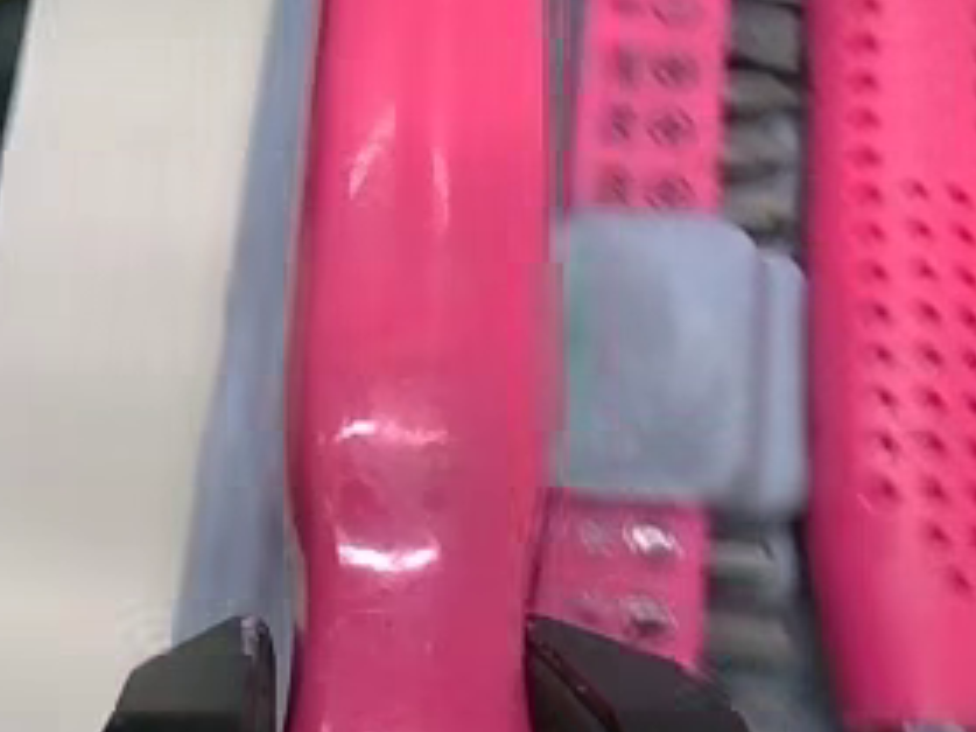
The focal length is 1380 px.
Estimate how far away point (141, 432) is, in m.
0.16
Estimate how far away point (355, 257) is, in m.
0.10
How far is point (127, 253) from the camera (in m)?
0.17
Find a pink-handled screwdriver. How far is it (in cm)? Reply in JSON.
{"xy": [421, 330], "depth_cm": 9.5}
